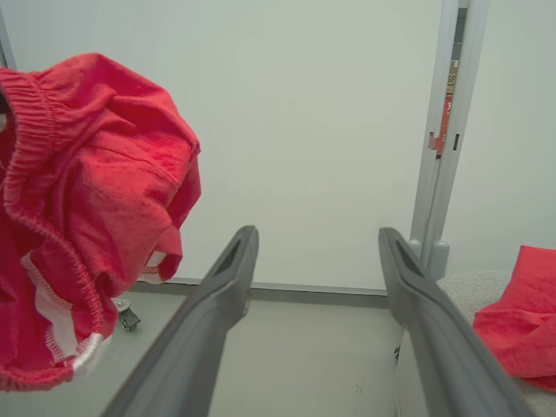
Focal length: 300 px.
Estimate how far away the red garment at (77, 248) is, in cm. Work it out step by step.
True size ~ 15.5 cm
Edges: (33, 72), (103, 347)
Apparent size = sqrt((103 - 33)**2 + (347 - 72)**2) = 284 px
Distance = focal length * true size / apparent size = 300 * 15.5 / 284 = 16.4 cm
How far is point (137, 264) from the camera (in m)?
0.178
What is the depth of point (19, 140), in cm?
13.7
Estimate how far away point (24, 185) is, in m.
0.148
